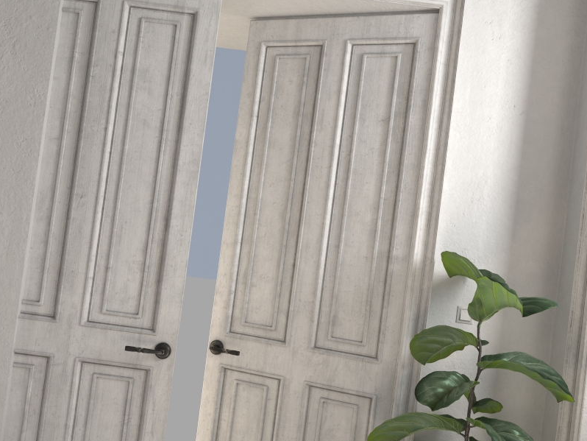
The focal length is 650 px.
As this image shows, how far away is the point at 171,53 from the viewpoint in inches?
128

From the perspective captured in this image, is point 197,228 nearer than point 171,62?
No

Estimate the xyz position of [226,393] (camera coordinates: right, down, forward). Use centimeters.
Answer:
(-36, 94, 349)

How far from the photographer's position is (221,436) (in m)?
3.47

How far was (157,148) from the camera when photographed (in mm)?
3221

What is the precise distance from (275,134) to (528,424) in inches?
76.2

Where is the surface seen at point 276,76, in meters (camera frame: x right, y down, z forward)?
(-0.10, -0.78, 3.59)

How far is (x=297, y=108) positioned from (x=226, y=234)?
78 centimetres

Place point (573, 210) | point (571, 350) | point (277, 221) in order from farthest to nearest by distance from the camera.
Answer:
point (277, 221), point (573, 210), point (571, 350)

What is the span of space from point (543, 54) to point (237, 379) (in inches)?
89.0

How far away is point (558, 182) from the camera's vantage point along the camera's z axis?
324 centimetres

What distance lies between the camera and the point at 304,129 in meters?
3.50

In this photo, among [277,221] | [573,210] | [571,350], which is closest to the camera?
[571,350]

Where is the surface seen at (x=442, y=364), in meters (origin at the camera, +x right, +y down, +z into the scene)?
(0.72, 0.70, 3.16)

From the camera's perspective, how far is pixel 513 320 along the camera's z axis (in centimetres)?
318

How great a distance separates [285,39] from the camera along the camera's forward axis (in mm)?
3573

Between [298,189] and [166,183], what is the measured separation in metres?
0.70

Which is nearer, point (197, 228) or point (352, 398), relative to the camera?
point (352, 398)

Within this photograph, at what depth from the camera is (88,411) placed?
311cm

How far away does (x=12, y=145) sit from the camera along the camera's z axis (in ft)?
10.3

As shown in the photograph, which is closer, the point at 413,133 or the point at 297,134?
the point at 413,133

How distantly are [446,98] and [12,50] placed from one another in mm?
2140

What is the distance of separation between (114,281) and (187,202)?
53cm
